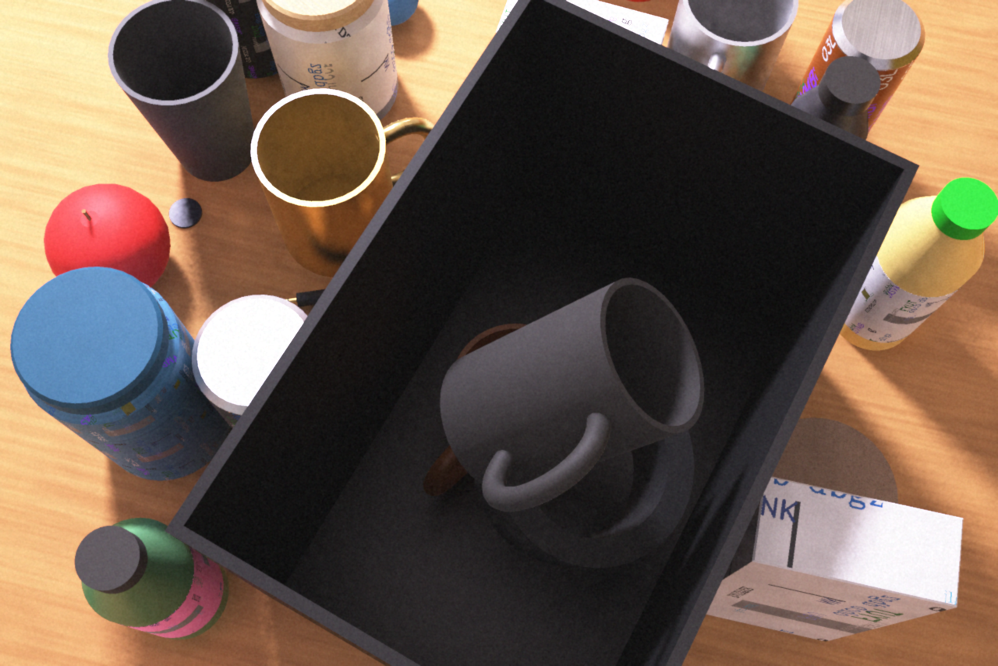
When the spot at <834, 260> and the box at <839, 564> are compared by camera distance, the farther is the spot at <834, 260>.
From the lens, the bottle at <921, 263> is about 584mm away.
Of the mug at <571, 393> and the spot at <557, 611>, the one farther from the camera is the spot at <557, 611>.
